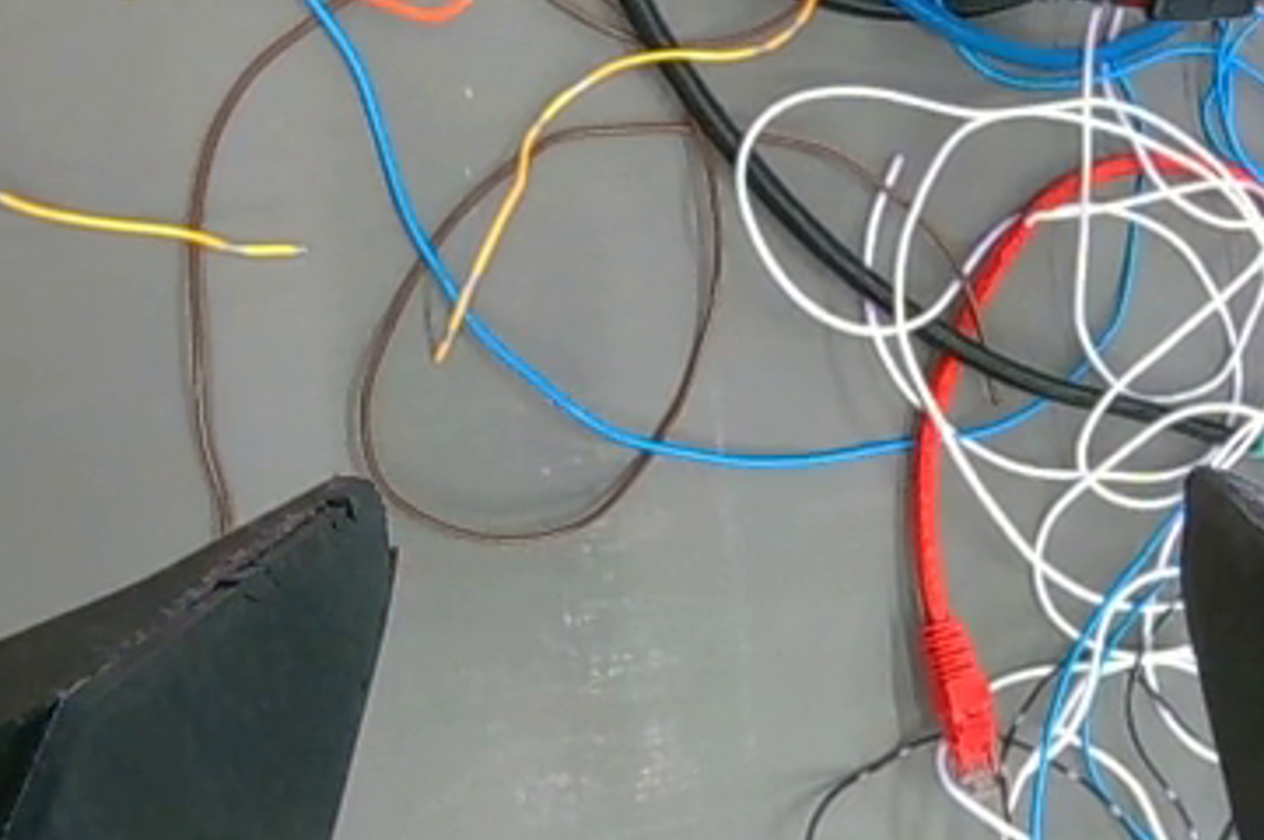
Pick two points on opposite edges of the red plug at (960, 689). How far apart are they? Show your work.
Physical size ≈ 4.1 cm
Endpoints: (940, 617), (986, 778)
Size in pixels = √((986 − 940)² + (778 − 617)²) = 167 px
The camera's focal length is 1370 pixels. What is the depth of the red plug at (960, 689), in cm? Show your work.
Distance from the camera = focal length × physical size / size in pixels = 1370 × 4.1 / 167 = 33.6 cm
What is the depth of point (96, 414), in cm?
26.5
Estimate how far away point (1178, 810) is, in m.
0.383
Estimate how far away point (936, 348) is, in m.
0.365
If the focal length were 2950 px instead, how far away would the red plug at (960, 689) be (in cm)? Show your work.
Distance from the camera = focal length × physical size / size in pixels = 2950 × 4.1 / 167 = 72.4 cm
